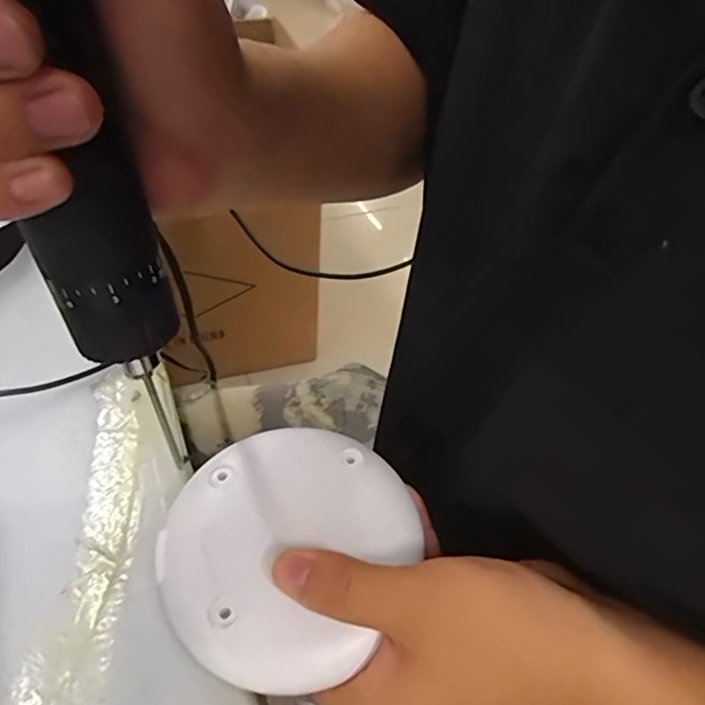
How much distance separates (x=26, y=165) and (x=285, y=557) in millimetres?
163

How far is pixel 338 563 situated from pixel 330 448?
64 millimetres

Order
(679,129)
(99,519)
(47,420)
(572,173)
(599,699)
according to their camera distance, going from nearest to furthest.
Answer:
(679,129) < (572,173) < (599,699) < (99,519) < (47,420)

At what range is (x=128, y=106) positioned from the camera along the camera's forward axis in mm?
153

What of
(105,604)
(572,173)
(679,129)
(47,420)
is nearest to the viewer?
(679,129)

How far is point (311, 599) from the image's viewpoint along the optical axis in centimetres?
21.4

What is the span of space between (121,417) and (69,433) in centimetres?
2.5

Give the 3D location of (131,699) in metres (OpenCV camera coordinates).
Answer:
(-0.080, 0.126, 0.216)

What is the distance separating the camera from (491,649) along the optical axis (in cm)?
20.1

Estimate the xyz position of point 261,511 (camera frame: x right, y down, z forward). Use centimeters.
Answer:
(-3.8, 6.7, 24.7)

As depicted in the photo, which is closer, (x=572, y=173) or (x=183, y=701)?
(x=572, y=173)

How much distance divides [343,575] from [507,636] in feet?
0.198

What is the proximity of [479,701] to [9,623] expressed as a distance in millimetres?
178

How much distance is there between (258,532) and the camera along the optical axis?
241mm

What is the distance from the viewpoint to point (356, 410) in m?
0.512

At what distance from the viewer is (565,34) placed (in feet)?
0.587

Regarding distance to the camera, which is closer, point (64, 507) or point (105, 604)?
point (105, 604)

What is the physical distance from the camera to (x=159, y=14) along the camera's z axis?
0.457ft

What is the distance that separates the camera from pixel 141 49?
0.472 ft

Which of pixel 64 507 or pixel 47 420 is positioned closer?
pixel 64 507

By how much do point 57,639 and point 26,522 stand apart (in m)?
0.058

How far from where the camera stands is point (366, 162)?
288mm

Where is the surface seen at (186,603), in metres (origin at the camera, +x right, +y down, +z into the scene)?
(-0.063, 0.096, 0.226)
